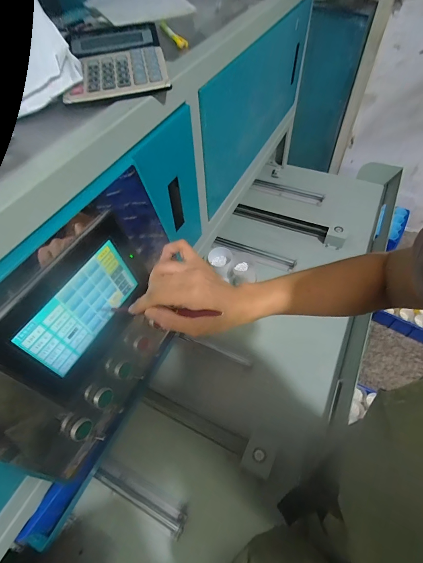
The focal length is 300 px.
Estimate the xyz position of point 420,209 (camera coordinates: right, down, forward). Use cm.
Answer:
(110.9, -38.1, 156.6)

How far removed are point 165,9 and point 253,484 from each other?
3.389 ft

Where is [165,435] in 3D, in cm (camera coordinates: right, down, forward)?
(-10.5, 34.8, 66.8)

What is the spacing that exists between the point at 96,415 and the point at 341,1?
148.1cm

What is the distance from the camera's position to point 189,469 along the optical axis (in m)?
0.634

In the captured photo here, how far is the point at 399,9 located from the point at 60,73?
1276 mm

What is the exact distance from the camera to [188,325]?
32.4cm

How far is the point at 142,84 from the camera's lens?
0.389 metres

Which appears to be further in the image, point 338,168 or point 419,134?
point 338,168

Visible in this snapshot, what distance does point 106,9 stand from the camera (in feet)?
2.231

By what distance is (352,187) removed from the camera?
1.150 m

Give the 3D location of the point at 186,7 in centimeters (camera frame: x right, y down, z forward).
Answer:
(-5.3, -57.7, 62.1)

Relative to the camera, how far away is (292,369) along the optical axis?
2.401 feet

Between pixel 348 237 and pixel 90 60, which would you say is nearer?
pixel 90 60

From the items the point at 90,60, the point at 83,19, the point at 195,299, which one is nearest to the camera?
the point at 195,299

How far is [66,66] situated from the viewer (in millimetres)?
379

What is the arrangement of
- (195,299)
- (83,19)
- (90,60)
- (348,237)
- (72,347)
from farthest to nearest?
(348,237)
(83,19)
(90,60)
(72,347)
(195,299)

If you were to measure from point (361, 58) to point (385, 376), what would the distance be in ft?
4.302

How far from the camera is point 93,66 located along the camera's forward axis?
0.413 metres

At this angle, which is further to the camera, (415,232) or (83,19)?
(415,232)

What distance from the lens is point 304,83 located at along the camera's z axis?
1.266m

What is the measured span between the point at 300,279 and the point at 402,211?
4.693ft

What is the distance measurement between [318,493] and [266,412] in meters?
0.313
